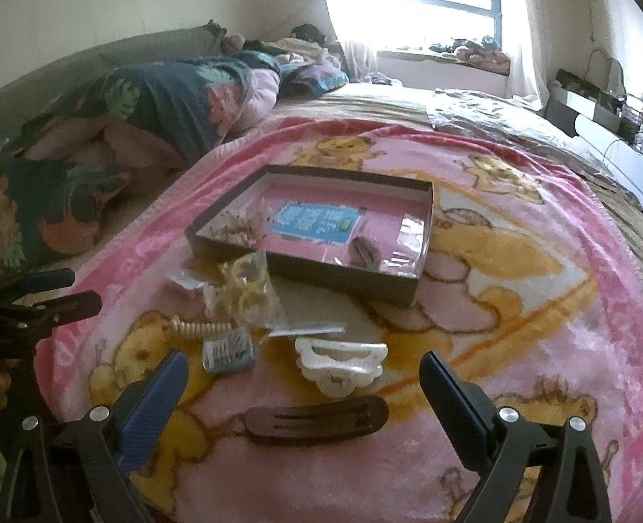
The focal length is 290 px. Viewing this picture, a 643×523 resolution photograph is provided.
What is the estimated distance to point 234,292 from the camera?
0.918 feet

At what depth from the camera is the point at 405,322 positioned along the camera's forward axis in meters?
0.274

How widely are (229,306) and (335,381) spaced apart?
0.132 m

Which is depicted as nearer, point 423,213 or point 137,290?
point 137,290

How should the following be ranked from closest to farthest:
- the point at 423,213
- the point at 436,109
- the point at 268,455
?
the point at 268,455 → the point at 423,213 → the point at 436,109

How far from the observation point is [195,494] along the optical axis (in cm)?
15.4

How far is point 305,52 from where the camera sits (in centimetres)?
187.4

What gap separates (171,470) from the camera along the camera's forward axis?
16.6 centimetres

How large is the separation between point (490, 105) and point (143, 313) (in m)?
1.630

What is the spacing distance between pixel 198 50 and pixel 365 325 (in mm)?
2068

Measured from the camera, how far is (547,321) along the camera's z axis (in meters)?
0.250

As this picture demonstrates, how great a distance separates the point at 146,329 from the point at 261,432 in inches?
7.44

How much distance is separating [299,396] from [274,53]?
89.85 inches

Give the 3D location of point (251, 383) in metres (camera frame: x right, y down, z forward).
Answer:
(-0.059, 0.104, 0.224)

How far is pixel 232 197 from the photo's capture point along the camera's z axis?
442 mm

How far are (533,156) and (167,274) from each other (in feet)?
2.928

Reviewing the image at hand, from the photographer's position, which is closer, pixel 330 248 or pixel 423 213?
pixel 330 248

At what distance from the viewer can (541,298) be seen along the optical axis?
273 millimetres

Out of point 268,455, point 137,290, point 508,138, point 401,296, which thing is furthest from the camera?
point 508,138

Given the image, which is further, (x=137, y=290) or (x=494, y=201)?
(x=494, y=201)

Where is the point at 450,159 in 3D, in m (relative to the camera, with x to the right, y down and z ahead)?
(0.291, -0.229, 0.570)

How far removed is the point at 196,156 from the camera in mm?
570

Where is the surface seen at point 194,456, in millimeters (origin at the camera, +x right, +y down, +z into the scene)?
(-101, 158, 176)
